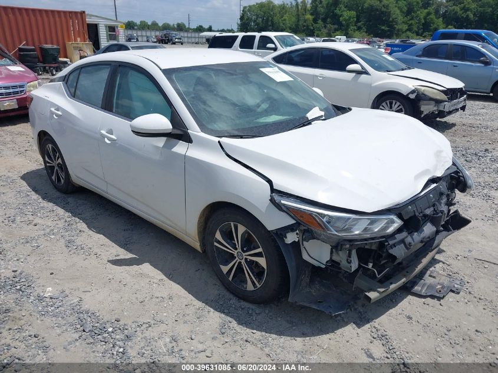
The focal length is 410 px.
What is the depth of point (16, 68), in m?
9.227
